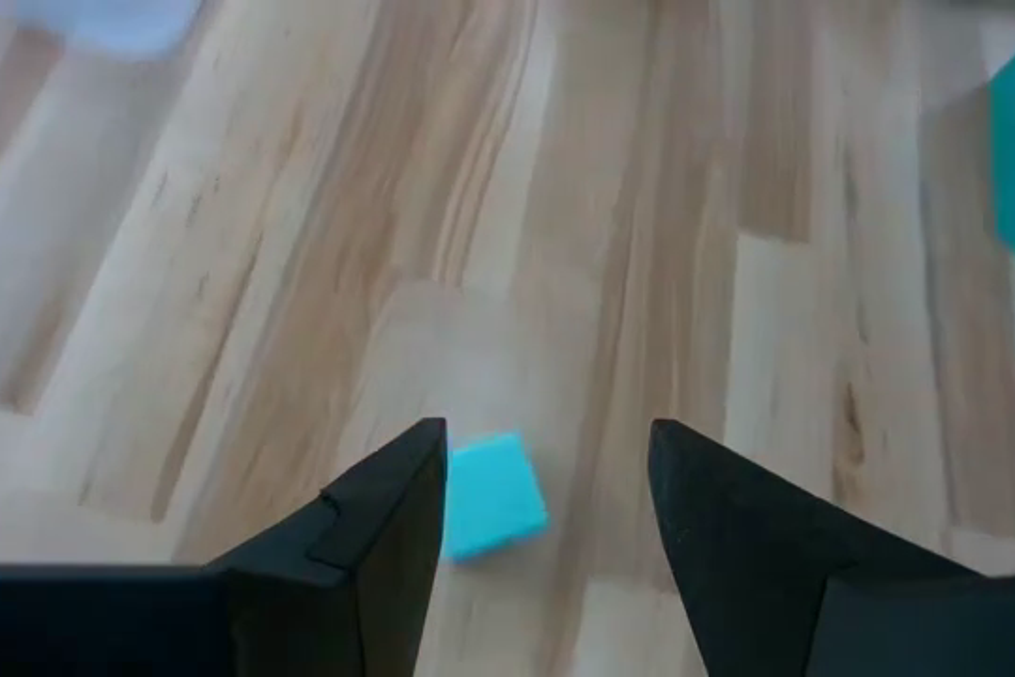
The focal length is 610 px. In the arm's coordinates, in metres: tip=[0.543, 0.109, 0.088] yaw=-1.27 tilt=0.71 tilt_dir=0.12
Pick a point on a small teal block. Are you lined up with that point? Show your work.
Small teal block: pixel (495, 508)
Where the gripper would land if it went straight down: (501, 493)
Error right in the picture ~ -0.002 m
Error up in the picture ~ -0.004 m
Picture right, in the arm's axes = (cos(yaw), sin(yaw)) = (cos(-1.27), sin(-1.27)) = (0.296, -0.955)
Picture up, in the arm's axes = (-sin(yaw), cos(yaw)) = (0.955, 0.296)
Move = error right * picture right + error up * picture up = -0.002 * (0.296, -0.955) + (-0.004) * (0.955, 0.296) = (-0.004, 0.001) m
Target = tip + move = (0.543, 0.109) + (-0.004, 0.001) = (0.539, 0.110) m
Distance to move = sqrt((-0.004)**2 + 0.001**2) = 0.004 m
Lined up (within 0.02 m)? 0.004 < 0.02, so yes
